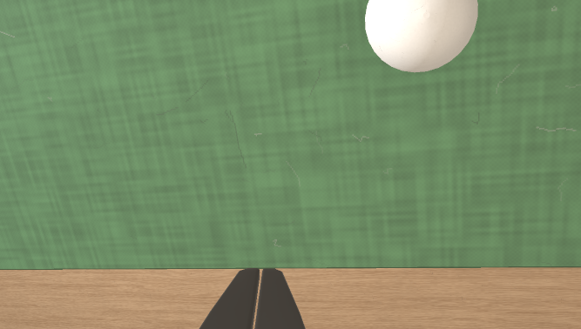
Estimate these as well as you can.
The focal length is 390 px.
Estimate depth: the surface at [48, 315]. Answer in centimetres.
Looks like 135.4 cm.

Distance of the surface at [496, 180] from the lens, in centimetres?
The surface at [496, 180] sits about 18.9 cm away.

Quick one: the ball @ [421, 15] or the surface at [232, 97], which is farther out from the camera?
The surface at [232, 97], I'd say.

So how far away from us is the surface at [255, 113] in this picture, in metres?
0.202 m or so.

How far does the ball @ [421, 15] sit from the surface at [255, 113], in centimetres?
I get 9.7 cm.

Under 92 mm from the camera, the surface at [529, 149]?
no

